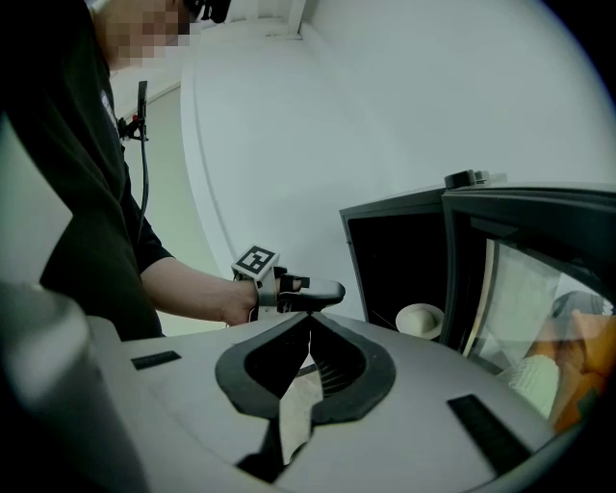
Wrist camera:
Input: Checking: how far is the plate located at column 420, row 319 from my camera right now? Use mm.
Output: 328
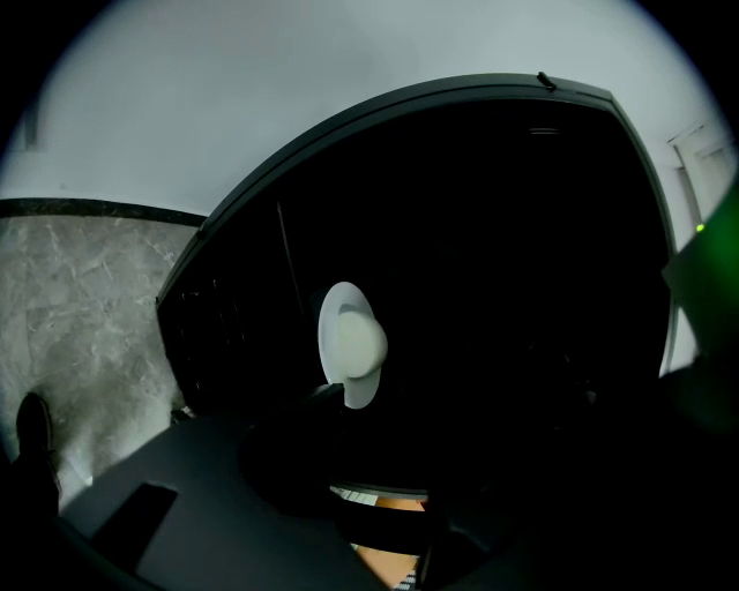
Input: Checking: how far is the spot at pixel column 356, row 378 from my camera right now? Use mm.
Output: 184
